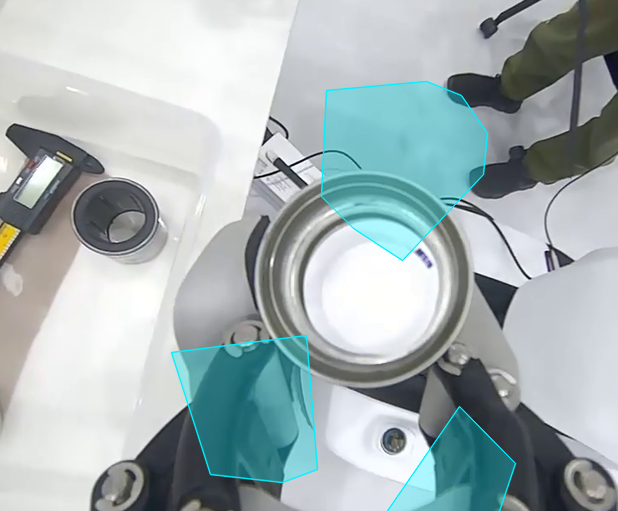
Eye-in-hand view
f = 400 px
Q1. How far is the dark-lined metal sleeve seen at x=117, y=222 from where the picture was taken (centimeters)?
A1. 32.0

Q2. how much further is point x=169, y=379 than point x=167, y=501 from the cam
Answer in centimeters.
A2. 26.0

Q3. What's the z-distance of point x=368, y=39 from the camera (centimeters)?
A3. 123.2

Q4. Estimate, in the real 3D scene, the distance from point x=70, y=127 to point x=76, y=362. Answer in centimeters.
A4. 18.6

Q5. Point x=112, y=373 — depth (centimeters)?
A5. 32.9

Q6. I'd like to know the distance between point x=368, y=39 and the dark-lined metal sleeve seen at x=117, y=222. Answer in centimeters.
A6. 116.7

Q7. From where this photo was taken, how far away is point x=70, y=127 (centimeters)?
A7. 34.6

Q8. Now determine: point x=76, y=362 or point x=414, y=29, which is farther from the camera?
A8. point x=414, y=29

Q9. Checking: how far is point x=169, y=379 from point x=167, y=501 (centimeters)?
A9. 27.8

